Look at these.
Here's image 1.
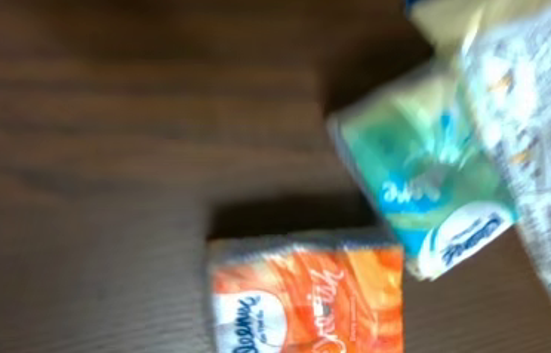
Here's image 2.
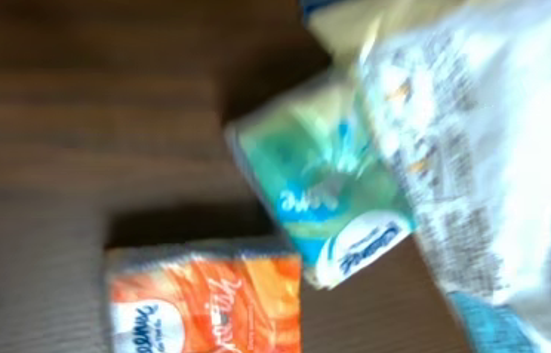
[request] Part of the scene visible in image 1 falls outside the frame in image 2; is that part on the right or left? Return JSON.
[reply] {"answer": "left"}
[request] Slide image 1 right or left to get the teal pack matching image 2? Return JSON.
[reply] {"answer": "left"}
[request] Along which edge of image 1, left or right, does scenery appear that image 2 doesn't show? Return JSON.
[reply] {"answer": "left"}
